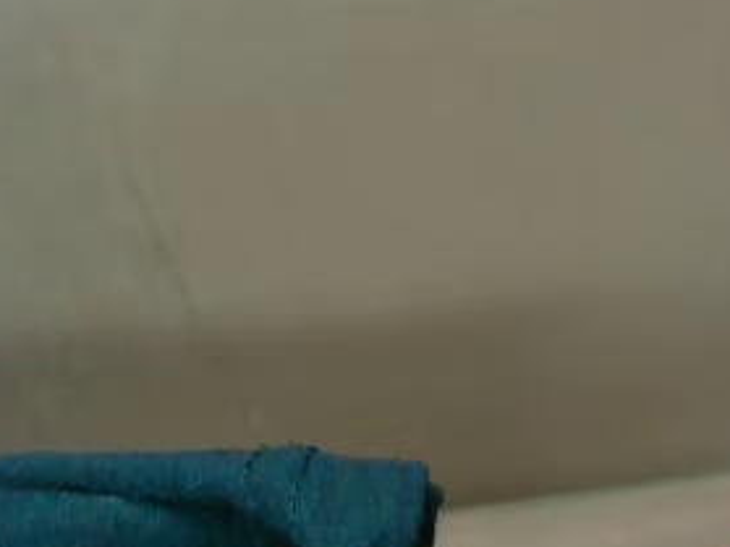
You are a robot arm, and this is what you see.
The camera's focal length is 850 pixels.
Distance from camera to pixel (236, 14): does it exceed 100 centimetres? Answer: Nope
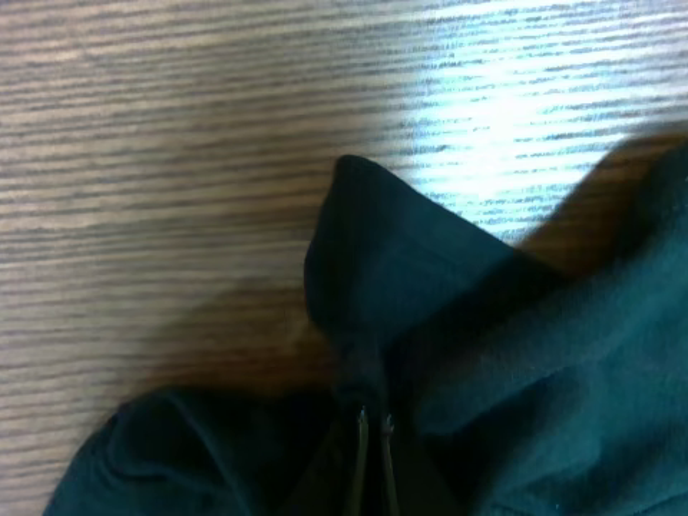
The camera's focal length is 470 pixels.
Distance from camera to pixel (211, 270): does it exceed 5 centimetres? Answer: Yep
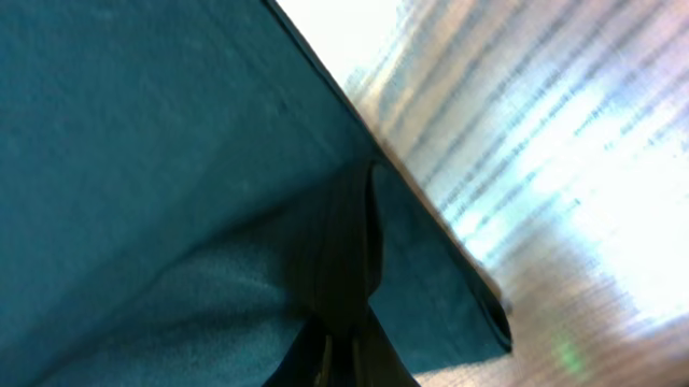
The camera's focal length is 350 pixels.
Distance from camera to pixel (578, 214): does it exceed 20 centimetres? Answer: Nope
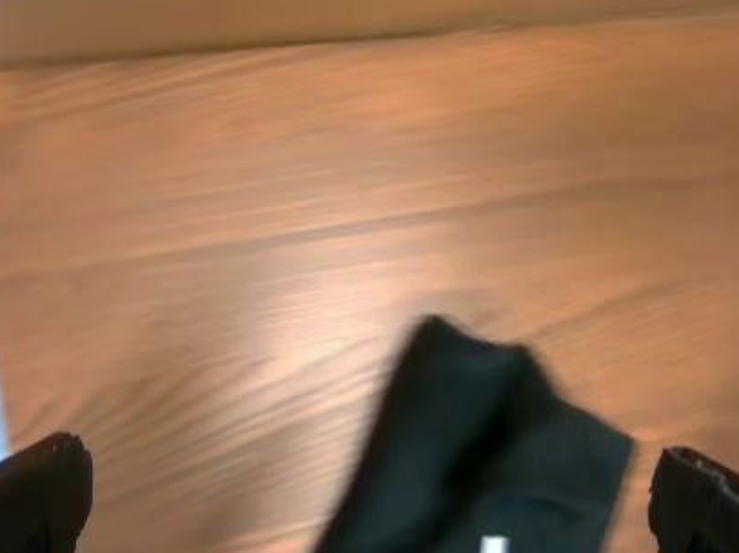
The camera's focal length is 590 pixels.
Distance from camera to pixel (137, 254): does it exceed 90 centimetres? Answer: Nope
